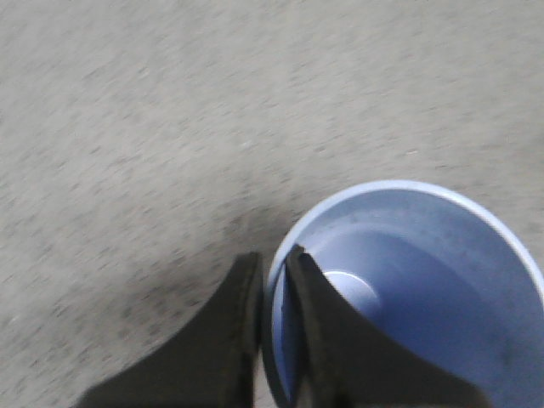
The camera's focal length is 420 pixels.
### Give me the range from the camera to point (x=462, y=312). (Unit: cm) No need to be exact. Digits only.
15

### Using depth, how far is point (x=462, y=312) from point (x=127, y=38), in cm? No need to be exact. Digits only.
27

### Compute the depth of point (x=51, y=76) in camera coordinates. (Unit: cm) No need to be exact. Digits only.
28

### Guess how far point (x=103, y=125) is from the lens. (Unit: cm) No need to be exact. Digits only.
27

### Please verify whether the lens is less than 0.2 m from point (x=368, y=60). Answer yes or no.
No.

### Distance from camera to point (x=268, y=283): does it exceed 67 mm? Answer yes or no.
Yes.

